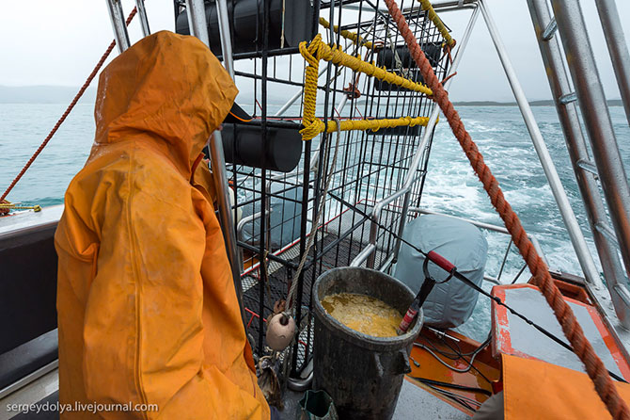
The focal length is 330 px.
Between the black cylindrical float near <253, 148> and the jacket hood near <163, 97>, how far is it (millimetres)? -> The distance of the jacket hood near <163, 97> from the black cylindrical float near <253, 148> is about 458 millimetres.
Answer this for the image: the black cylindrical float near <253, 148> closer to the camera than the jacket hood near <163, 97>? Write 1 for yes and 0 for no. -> 0
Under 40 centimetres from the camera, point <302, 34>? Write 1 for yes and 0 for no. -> 0
